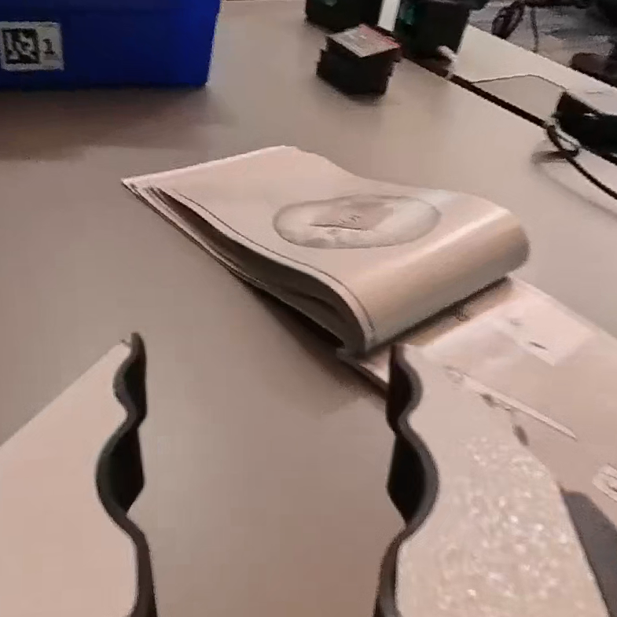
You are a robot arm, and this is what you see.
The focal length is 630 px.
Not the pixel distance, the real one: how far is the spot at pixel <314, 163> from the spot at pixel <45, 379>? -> roughly 0.248 m
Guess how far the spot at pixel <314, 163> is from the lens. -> roughly 0.433 m
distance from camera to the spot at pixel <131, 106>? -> roughly 0.470 m
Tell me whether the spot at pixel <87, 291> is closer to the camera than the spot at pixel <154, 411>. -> no
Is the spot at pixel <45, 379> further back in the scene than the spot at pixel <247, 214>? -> no
